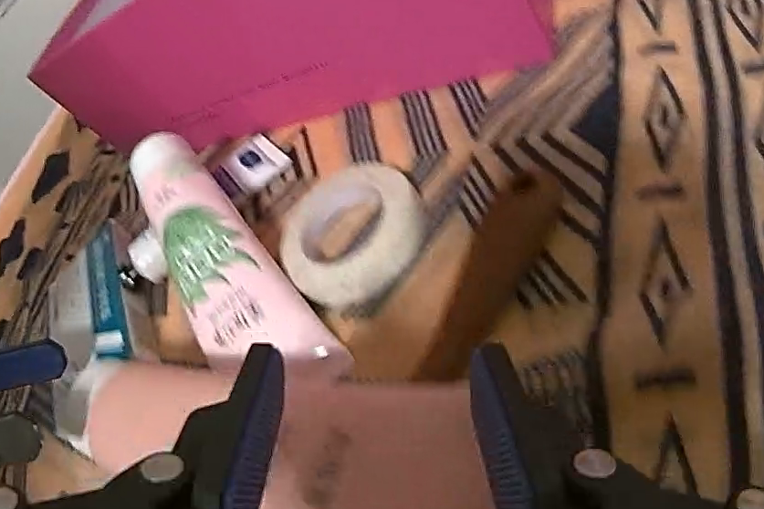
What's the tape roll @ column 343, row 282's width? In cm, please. 5.8 centimetres
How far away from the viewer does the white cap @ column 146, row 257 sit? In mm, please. 262 millimetres
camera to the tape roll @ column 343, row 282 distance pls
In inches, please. 7.8 inches
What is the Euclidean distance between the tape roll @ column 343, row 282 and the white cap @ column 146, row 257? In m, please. 0.120 metres
